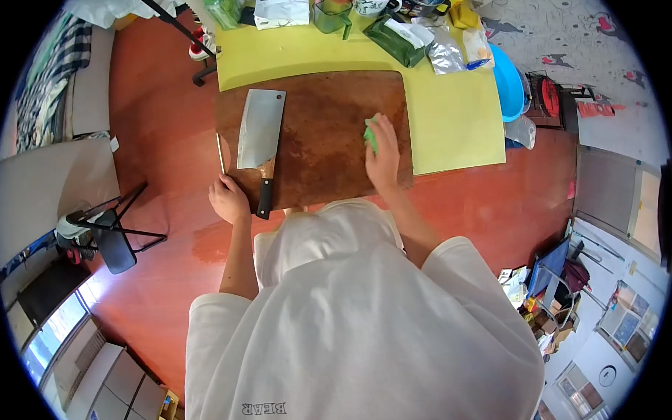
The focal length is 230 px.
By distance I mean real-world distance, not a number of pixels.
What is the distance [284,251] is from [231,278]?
121 mm

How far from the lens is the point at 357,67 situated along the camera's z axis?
1.460 ft

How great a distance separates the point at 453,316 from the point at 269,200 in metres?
0.414

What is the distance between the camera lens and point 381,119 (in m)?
0.459

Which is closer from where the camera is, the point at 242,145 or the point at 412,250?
the point at 412,250

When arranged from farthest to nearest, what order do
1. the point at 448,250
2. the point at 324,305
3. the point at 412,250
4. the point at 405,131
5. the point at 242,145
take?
the point at 405,131 > the point at 242,145 > the point at 412,250 > the point at 448,250 > the point at 324,305

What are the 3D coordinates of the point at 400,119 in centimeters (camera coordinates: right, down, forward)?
(15.4, -21.5, 48.8)

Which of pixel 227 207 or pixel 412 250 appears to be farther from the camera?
pixel 227 207

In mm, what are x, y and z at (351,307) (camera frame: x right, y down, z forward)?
(18, 112, 244)

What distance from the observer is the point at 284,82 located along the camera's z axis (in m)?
0.428

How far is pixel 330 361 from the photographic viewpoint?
7.23 inches

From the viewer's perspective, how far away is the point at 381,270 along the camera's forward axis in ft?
0.966

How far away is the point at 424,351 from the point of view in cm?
16.9

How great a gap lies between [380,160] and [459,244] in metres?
0.227

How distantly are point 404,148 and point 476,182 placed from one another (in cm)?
129.4

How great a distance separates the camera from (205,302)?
29.7 cm

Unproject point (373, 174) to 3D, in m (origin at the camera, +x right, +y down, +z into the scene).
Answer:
(0.078, -0.075, 0.464)

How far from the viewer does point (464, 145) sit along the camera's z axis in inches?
21.31

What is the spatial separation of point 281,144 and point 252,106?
4.36 inches

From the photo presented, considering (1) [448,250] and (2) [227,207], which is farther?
(2) [227,207]

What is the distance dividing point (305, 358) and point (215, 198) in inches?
15.45

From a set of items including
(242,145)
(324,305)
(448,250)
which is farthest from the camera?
(242,145)

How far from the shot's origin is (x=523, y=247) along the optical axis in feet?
6.057
